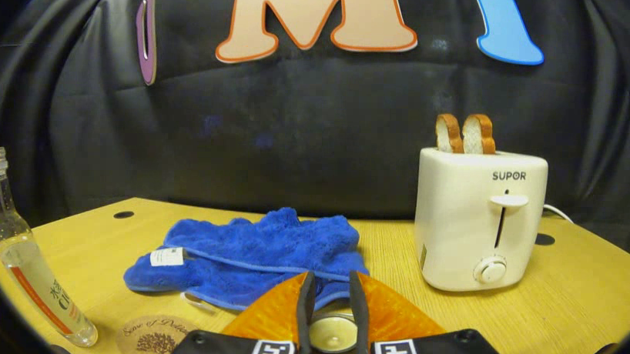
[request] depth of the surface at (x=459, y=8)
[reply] About 0.30 metres.
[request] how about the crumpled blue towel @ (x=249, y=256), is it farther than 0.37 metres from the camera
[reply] No
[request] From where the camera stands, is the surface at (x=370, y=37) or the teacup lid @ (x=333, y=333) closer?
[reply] The teacup lid @ (x=333, y=333) is closer to the camera.
